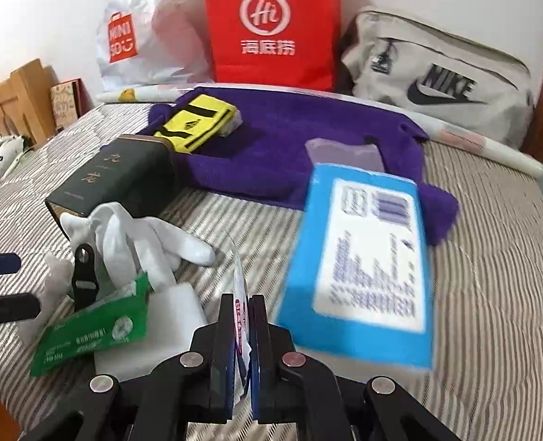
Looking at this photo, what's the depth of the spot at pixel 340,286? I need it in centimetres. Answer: Around 15.1 cm
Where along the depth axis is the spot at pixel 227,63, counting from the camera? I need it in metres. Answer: Around 0.486 m
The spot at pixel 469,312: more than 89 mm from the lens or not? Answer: Yes
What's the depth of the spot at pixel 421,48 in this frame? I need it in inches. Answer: Around 13.7 in
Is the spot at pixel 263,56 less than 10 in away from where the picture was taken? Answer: No
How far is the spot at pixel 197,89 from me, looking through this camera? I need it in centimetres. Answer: Around 42.9 cm
